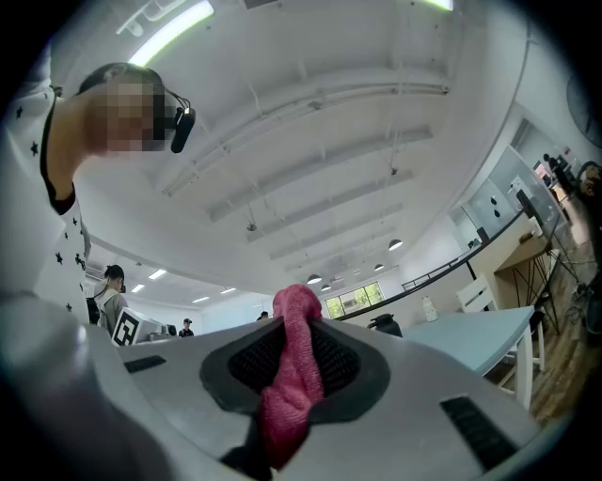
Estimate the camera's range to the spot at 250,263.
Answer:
13.6 ft
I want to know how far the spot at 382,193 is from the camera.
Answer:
13.0 ft
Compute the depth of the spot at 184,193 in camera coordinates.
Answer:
7.1 ft
